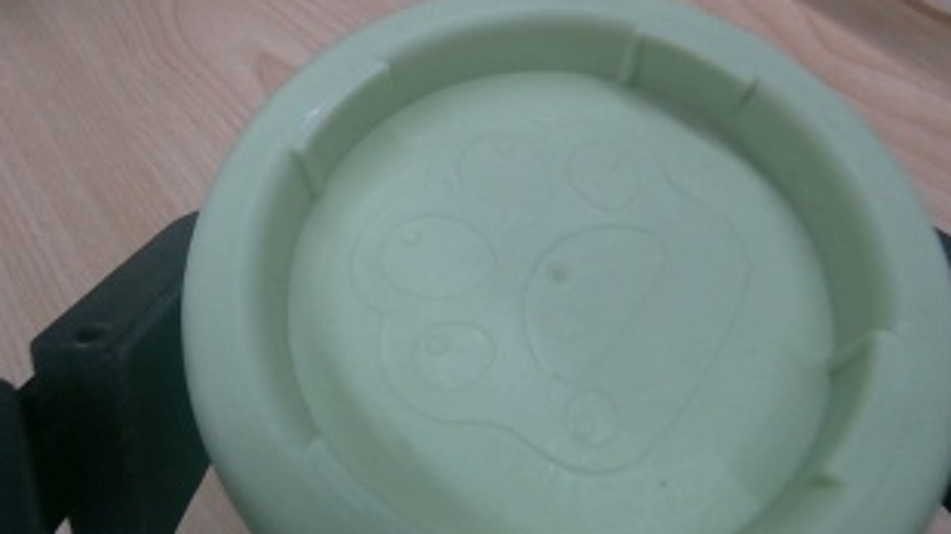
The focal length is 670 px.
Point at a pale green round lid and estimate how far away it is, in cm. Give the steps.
Pixel: (575, 314)
Edge pixels: (188, 270), (946, 270)
Span in the image = 946 - 188 = 758 px
True span: about 7.6 cm
Depth = focal length * true span / span in the image = 670 * 7.6 / 758 = 6.7 cm
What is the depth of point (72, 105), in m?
0.176
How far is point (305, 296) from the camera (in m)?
0.071
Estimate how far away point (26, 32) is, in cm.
19.0
